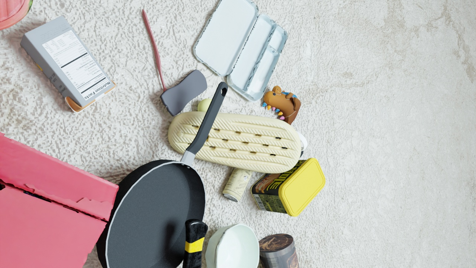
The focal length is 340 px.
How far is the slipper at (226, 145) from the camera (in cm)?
66.4
